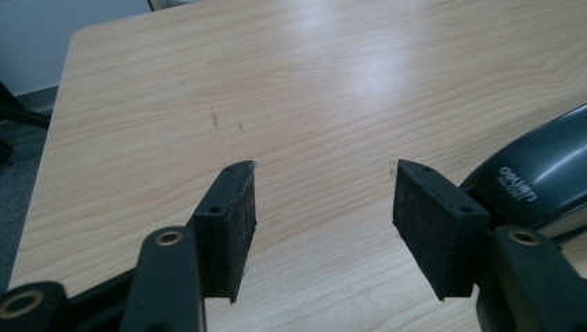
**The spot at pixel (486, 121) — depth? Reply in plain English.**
The depth of the spot at pixel (486, 121) is 24cm.

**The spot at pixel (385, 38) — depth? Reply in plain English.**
The depth of the spot at pixel (385, 38) is 34cm.

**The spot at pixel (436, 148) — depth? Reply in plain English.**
The depth of the spot at pixel (436, 148) is 23cm.

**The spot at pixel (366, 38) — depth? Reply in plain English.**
The depth of the spot at pixel (366, 38) is 34cm.

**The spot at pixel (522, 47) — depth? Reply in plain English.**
The depth of the spot at pixel (522, 47) is 31cm.

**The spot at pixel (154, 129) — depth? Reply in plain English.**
The depth of the spot at pixel (154, 129) is 27cm.

